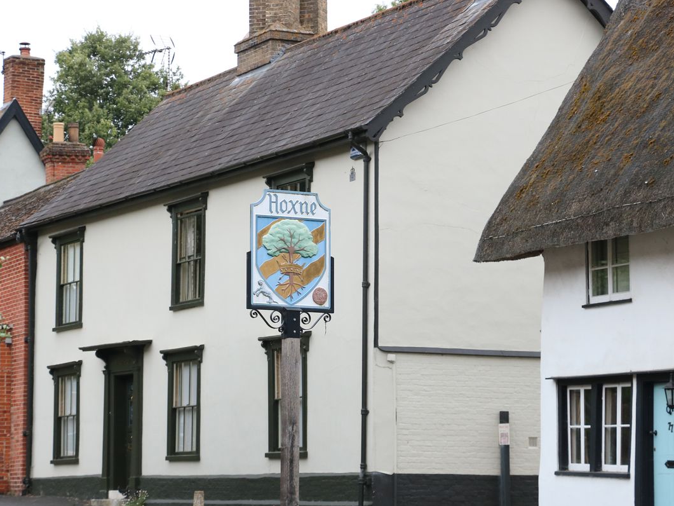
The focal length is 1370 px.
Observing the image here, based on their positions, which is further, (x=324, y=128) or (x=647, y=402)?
(x=324, y=128)

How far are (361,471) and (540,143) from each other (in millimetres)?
5511

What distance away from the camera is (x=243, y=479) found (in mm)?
22953

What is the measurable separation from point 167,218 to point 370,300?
6.51m

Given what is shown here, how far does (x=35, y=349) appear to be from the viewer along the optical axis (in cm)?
2999

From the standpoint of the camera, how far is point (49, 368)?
95.6 feet

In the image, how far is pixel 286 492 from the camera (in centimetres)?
1328

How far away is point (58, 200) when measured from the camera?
97.6 feet

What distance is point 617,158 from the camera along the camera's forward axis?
16.4 m

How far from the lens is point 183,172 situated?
25.4 m

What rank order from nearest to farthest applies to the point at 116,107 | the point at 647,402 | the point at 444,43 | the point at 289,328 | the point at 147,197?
the point at 289,328
the point at 647,402
the point at 444,43
the point at 147,197
the point at 116,107

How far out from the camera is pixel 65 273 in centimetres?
2926

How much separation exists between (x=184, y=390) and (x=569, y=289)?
31.6 ft

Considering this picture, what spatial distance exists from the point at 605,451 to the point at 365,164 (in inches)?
241

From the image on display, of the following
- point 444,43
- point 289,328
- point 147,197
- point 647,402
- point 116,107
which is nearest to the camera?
point 289,328

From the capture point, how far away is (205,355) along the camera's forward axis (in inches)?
960

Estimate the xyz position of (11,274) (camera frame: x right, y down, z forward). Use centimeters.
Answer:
(-737, 48, 3090)

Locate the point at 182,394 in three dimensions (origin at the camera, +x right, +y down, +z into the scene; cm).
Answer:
(-284, 260, 2512)

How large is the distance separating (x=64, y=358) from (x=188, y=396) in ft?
16.2

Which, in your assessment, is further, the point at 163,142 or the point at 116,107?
the point at 116,107

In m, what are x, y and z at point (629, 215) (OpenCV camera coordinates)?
(3.30, -0.43, 15.53)

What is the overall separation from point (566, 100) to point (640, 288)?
349 cm

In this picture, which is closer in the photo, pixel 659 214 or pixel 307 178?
pixel 659 214
